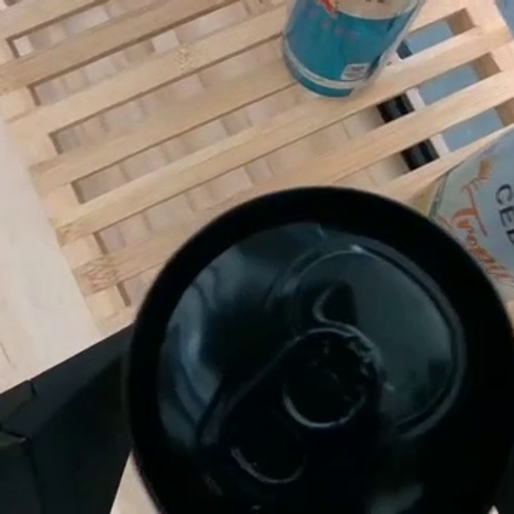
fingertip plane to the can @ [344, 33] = 10 centimetres
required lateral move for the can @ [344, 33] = right
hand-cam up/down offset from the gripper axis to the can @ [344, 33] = up by 8 centimetres
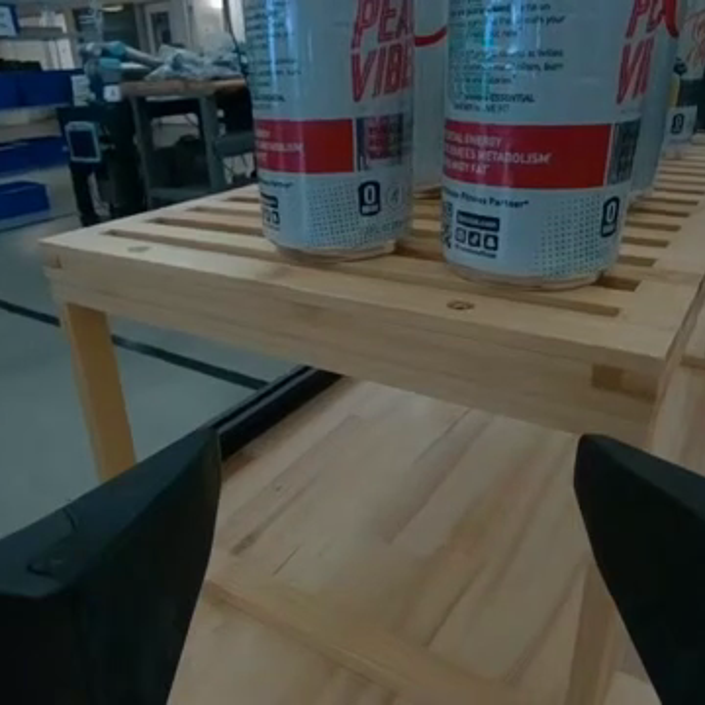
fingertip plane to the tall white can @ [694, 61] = 33 centimetres
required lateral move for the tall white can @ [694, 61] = right
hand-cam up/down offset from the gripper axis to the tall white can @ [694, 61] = up by 10 centimetres
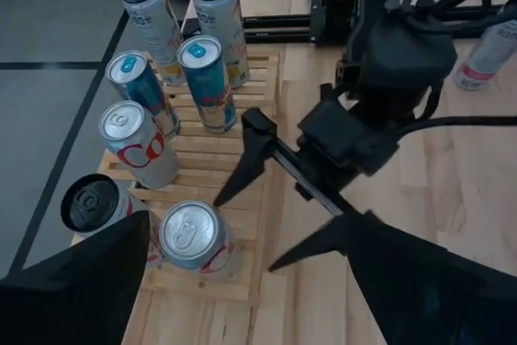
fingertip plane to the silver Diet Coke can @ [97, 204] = 14 centimetres
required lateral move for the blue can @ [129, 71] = left
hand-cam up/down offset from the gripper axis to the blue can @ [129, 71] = up by 5 centimetres
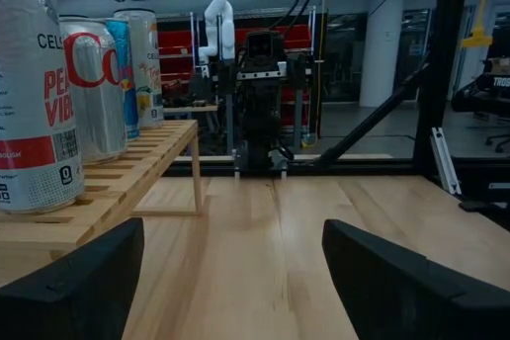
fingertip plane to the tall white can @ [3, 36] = 8 centimetres
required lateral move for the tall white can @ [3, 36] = left
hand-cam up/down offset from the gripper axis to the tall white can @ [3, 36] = up by 7 centimetres
